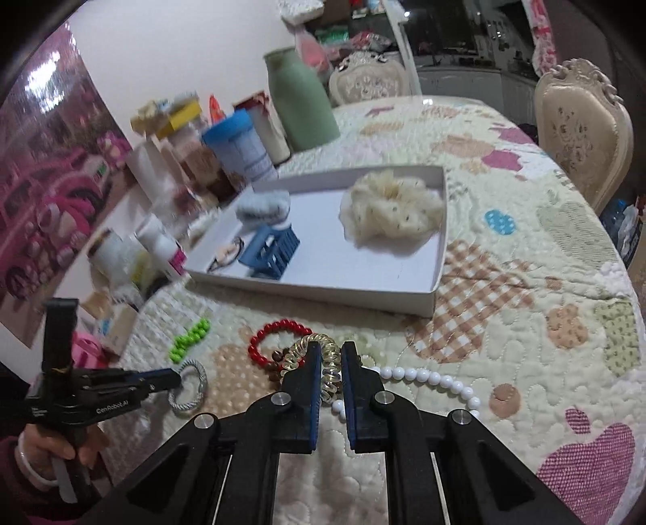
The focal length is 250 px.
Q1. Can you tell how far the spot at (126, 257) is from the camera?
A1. The camera is 37 centimeters from the spot at (126, 257).

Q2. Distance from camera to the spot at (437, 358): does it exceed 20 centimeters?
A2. no

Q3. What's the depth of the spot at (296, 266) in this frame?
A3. Depth: 28 centimeters.

